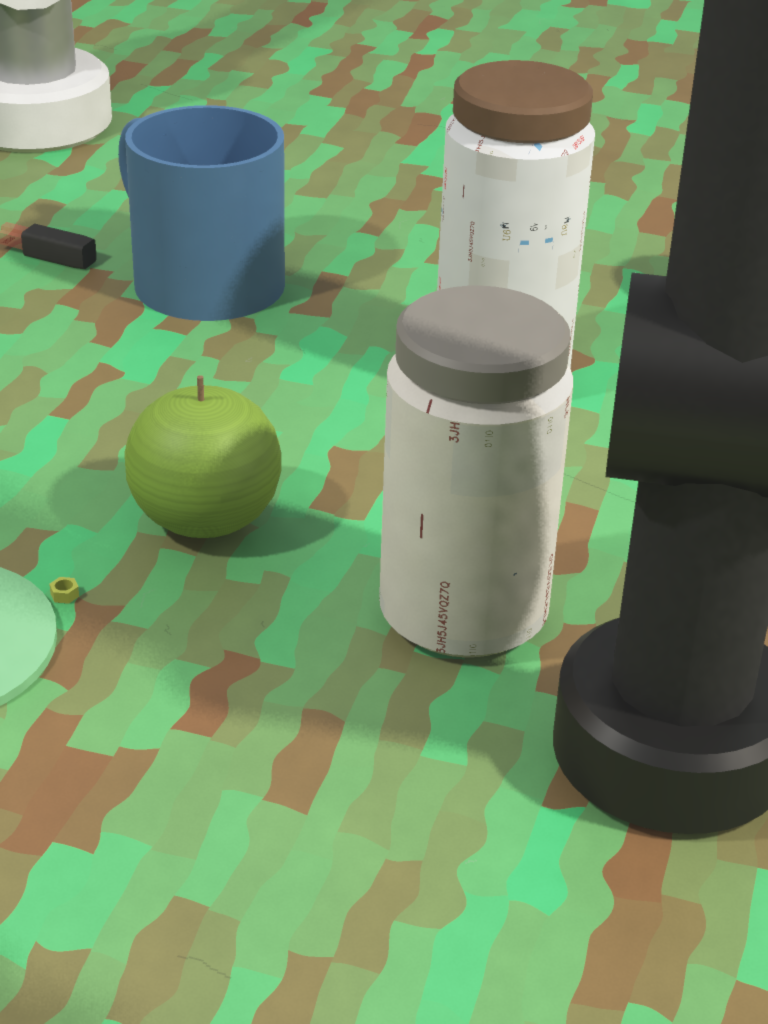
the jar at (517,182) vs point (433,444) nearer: point (433,444)
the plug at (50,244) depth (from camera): 34 in
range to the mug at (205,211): 31 in
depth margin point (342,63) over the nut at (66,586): 18 in
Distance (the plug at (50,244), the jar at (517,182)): 11 in
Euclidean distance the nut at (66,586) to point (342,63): 22 in
